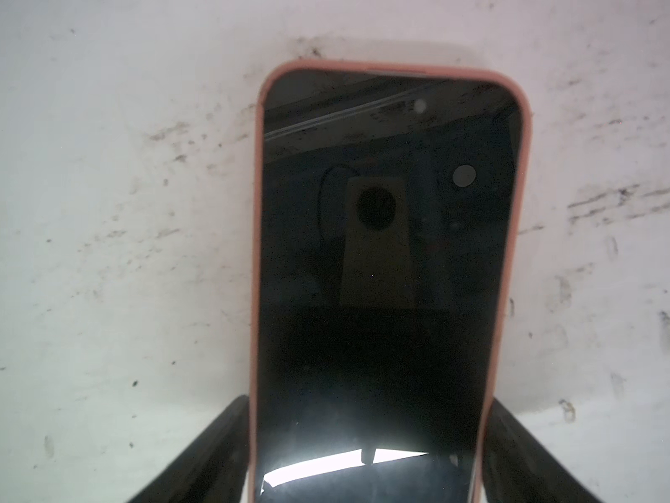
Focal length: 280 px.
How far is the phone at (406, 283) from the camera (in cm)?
8.4
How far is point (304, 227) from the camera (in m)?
0.083
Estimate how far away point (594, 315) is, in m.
0.093
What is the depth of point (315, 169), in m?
0.081
